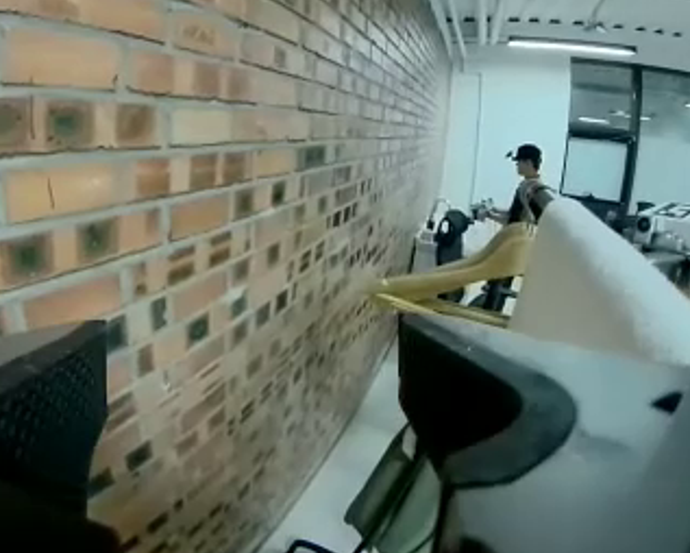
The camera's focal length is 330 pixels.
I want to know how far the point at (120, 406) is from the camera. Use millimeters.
382 millimeters.
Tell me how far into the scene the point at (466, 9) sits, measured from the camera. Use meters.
2.656 meters.
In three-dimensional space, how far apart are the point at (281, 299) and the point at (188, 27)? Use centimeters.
55.8 centimeters.
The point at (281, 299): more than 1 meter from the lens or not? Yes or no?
No.
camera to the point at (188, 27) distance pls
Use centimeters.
27.4 centimeters.
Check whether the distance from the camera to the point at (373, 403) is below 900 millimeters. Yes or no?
No.
